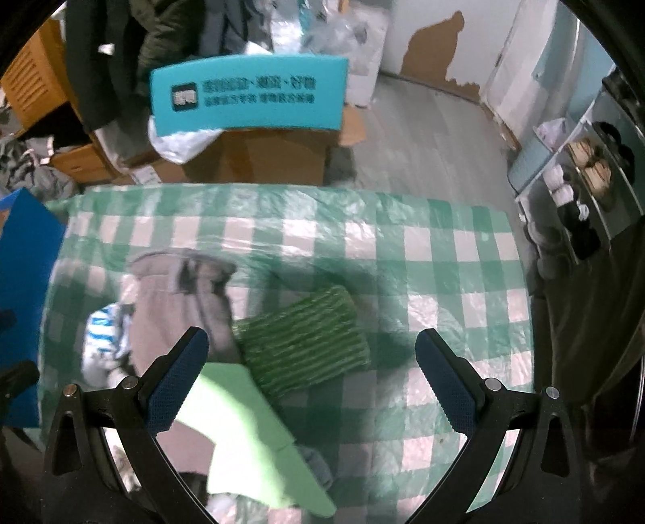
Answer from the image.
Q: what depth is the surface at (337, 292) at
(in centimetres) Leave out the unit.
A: 21.4
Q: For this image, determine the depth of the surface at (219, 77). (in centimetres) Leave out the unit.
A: 30.1
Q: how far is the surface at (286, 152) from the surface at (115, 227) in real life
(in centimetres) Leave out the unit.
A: 34.9
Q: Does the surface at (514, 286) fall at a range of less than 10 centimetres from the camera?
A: no
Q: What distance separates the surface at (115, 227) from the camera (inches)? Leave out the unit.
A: 9.0
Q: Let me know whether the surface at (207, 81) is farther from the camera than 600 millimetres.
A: no
